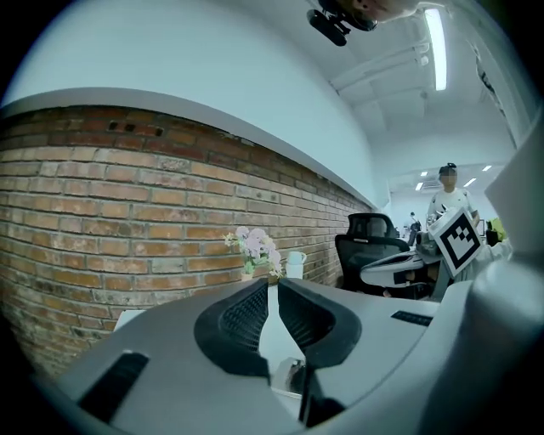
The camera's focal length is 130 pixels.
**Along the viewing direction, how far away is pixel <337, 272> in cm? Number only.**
107

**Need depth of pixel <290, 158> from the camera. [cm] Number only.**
65

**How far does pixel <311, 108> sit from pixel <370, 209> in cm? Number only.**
212

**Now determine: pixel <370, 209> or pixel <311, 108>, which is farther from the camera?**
pixel <370, 209>

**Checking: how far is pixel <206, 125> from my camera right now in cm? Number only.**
42

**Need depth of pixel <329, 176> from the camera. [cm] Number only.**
84

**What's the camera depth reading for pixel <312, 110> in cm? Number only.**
67

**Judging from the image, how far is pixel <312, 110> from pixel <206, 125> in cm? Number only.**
67

